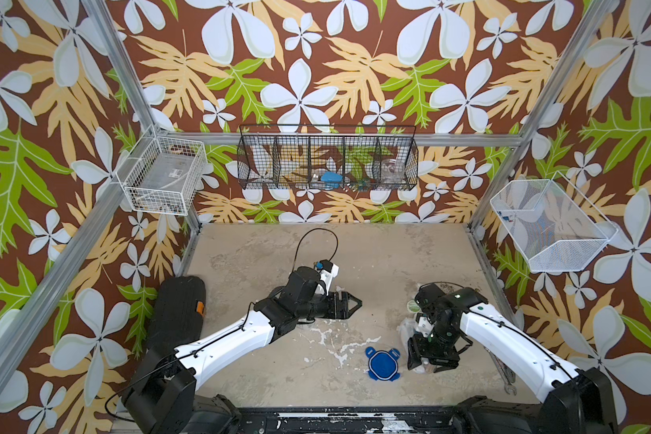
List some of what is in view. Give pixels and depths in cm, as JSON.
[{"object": "black base rail", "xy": [431, 427], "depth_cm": 76.0}]
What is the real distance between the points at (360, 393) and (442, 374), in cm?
25.0
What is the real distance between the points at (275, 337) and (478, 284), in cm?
81.0
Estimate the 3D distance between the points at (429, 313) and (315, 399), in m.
0.40
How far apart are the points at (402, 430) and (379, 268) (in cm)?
52.7
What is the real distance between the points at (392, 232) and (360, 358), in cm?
55.4
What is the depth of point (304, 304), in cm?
67.0
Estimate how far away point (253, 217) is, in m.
1.26
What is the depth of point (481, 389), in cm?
82.8
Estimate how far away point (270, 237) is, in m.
1.20
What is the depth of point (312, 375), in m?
0.85
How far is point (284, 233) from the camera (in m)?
1.21
